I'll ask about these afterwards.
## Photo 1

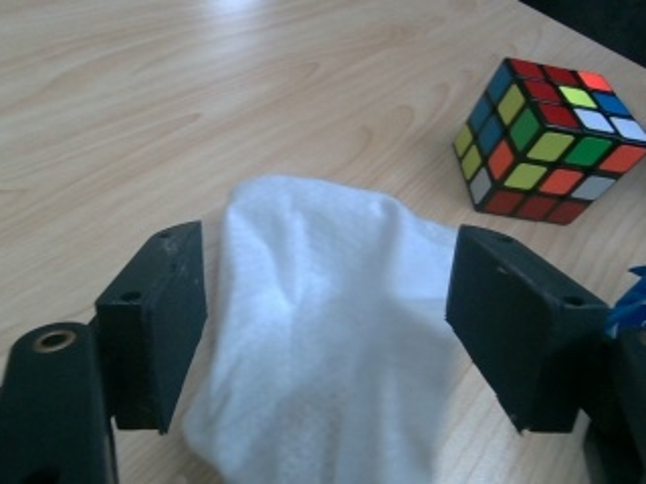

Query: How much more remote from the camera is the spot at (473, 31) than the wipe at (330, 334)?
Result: around 216 mm
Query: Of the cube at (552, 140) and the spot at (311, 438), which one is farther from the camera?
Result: the cube at (552, 140)
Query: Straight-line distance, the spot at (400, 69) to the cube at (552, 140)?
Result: around 140 mm
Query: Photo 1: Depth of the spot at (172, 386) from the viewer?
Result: around 76 mm
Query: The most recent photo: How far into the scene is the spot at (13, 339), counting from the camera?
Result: around 134 mm
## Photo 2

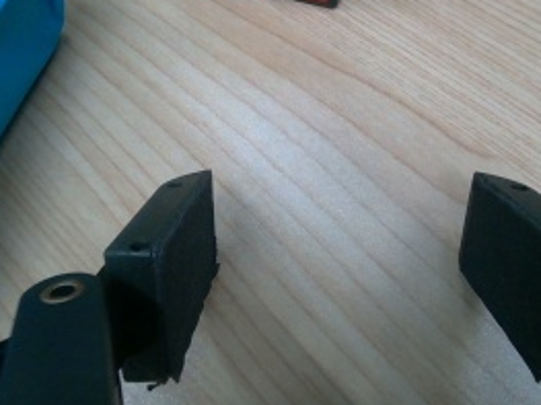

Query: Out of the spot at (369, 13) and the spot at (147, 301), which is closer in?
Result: the spot at (147, 301)
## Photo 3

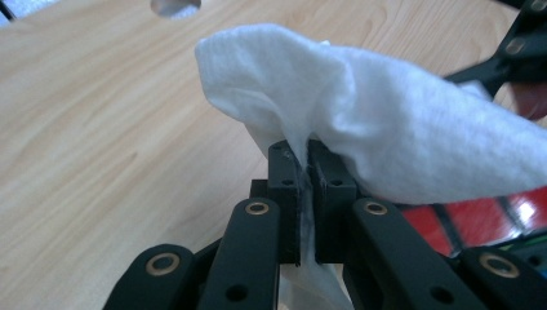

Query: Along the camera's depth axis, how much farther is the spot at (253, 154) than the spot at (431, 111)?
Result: around 126 mm
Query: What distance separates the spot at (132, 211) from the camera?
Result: around 174 mm
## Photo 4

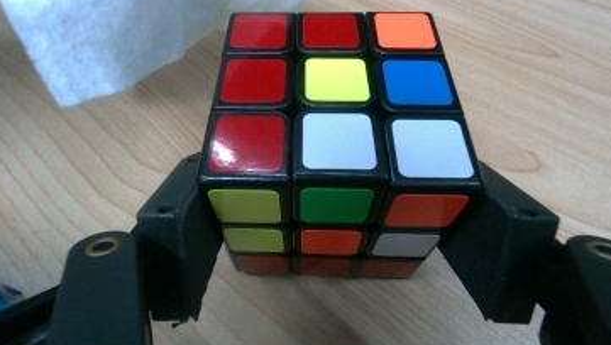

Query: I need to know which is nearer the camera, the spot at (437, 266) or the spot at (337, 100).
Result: the spot at (337, 100)
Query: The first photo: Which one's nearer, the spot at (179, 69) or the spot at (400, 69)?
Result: the spot at (179, 69)
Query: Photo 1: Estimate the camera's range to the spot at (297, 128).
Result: around 238 mm
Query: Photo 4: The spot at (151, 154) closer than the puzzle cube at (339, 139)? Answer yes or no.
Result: no
